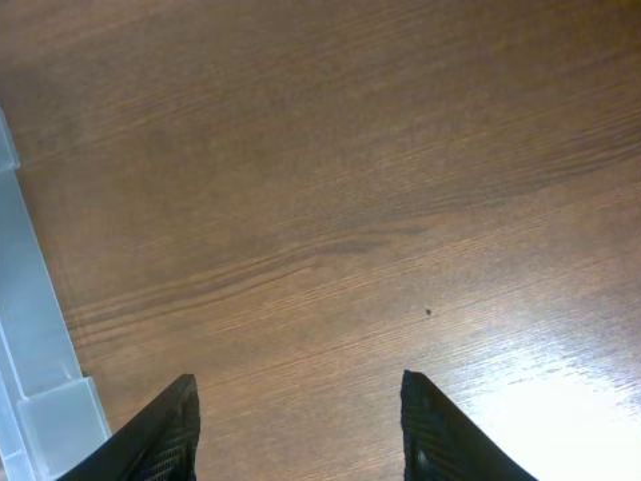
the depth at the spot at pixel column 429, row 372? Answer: around 38.6 cm
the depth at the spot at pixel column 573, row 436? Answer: around 38.6 cm
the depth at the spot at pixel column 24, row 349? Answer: around 30.6 cm
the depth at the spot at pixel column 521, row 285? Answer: around 39.2 cm
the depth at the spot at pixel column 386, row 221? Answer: around 39.1 cm
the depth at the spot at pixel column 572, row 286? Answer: around 39.3 cm
